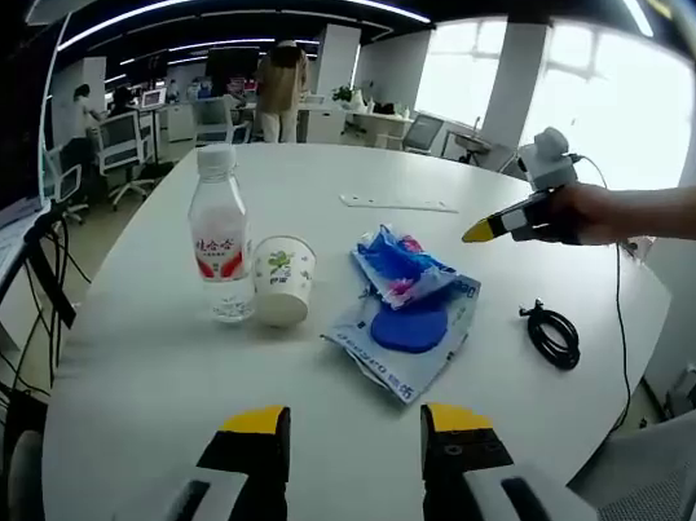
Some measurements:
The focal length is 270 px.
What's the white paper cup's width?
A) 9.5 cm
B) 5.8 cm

B

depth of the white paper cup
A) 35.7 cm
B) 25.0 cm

B

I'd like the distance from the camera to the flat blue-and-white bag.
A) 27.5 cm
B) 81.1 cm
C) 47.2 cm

A

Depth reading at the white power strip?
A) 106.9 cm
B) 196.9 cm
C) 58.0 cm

C

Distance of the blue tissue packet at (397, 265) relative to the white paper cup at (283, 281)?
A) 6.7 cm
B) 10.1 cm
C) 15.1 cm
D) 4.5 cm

C

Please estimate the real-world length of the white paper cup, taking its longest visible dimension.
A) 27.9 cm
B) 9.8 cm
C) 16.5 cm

B

